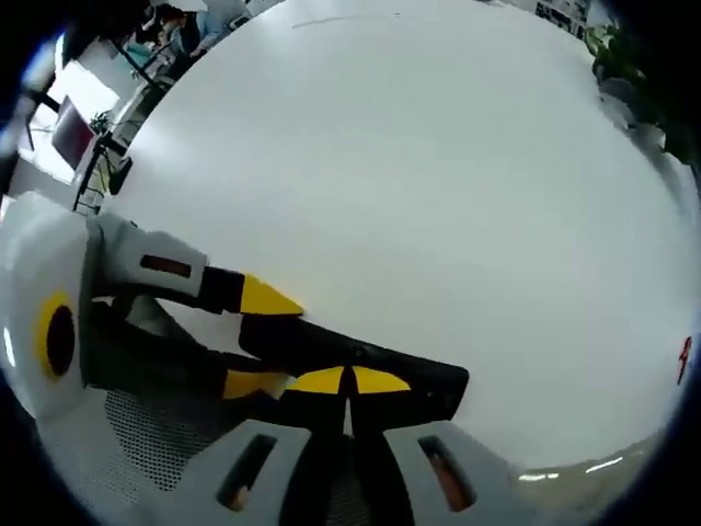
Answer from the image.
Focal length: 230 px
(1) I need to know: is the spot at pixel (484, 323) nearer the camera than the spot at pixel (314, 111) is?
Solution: Yes.
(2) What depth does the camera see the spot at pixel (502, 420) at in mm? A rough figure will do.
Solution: Around 107 mm.
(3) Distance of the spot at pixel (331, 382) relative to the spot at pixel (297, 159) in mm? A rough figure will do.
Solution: Around 176 mm.
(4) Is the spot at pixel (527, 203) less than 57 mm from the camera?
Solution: No.
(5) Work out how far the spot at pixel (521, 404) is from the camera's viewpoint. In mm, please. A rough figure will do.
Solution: Around 105 mm.
